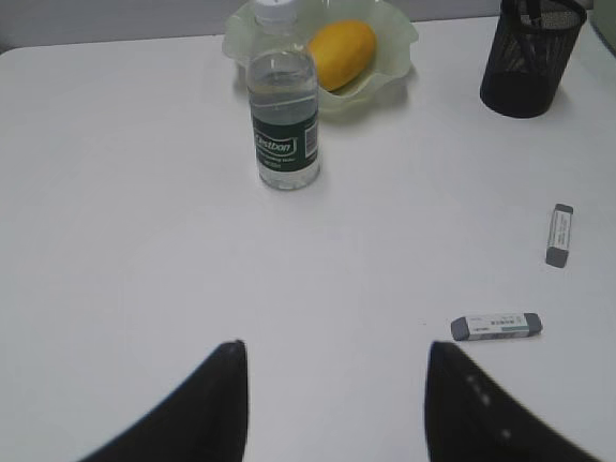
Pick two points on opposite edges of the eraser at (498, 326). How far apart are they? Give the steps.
Actual size ~ 6.6 cm
Edges: (451, 329), (541, 324)
Apparent size = sqrt((541 - 451)**2 + (329 - 324)**2) = 90 px
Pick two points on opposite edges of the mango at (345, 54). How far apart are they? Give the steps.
Actual size ~ 6.5 cm
Edges: (336, 23), (353, 78)
Apparent size = sqrt((353 - 336)**2 + (78 - 23)**2) = 58 px
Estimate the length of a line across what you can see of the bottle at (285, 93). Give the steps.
Actual size ~ 5.5 cm
Edges: (250, 95), (317, 93)
Apparent size = sqrt((317 - 250)**2 + (95 - 93)**2) = 67 px
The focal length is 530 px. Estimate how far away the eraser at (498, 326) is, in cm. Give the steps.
Depth = focal length * actual size / apparent size = 530 * 6.6 / 90 = 38.9 cm
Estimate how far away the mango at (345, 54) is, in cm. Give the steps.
Depth = focal length * actual size / apparent size = 530 * 6.5 / 58 = 59.4 cm
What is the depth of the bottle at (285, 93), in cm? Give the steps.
Depth = focal length * actual size / apparent size = 530 * 5.5 / 67 = 43.5 cm
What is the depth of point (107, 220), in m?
0.470
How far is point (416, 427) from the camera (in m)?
0.354
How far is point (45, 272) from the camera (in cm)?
43.3
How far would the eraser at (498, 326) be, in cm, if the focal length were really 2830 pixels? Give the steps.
Depth = focal length * actual size / apparent size = 2830 * 6.6 / 90 = 207.5 cm
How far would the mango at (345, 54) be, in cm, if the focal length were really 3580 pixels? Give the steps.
Depth = focal length * actual size / apparent size = 3580 * 6.5 / 58 = 401.2 cm
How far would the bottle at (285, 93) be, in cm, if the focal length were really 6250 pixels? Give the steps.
Depth = focal length * actual size / apparent size = 6250 * 5.5 / 67 = 513.1 cm
